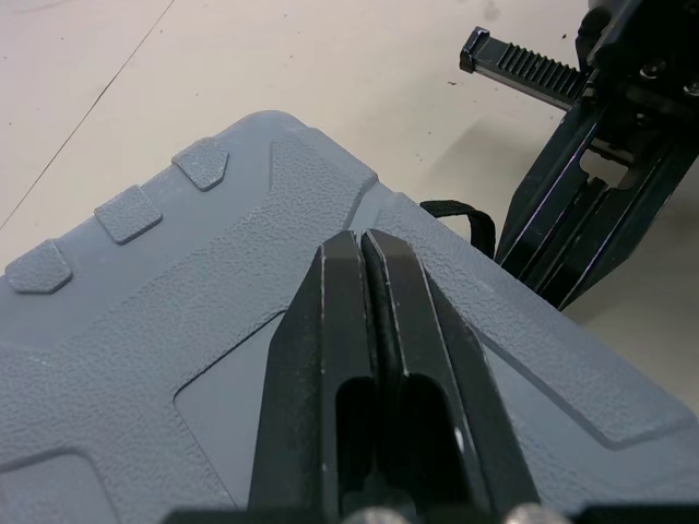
**In three-dimensional space, how far apart are the textured lid at <220, 329> and the surface at <238, 372>?**
roughly 0.4 inches

**Given the surface at <330, 265> and the surface at <473, 129>, return the one closer to the camera.**
the surface at <330, 265>

**depth from camera for the textured lid at <220, 329>**
roughly 3.9 inches

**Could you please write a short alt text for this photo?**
A black gripper points toward a grey moulded plastic surface resting on a pale floor, with another black mechanical device nearby.

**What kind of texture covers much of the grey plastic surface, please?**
A pebbled, leather-like grain

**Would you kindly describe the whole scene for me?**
The view looks down past black gripper jaws at a large grey plastic object with rounded corners and raised panels. It sits on a pale, cream-coloured surface with a thin dark line running across it. At the upper right is another black mechanical device with a ridged bar and a black strap beside it.

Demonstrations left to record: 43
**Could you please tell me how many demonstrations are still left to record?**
There are 43 demonstrations left to record.

